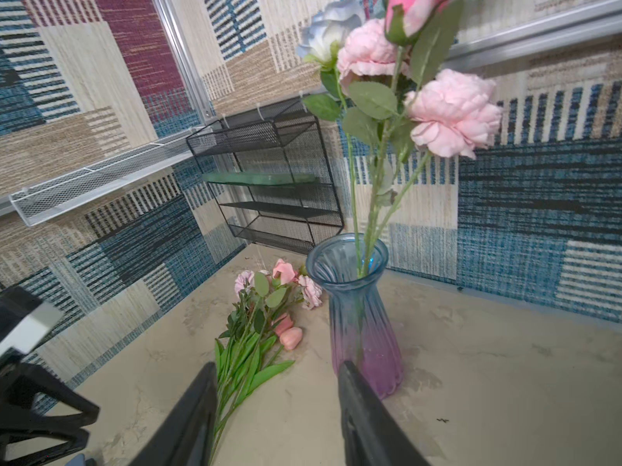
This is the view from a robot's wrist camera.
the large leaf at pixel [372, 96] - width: 4 cm.
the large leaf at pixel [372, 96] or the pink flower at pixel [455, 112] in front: The pink flower.
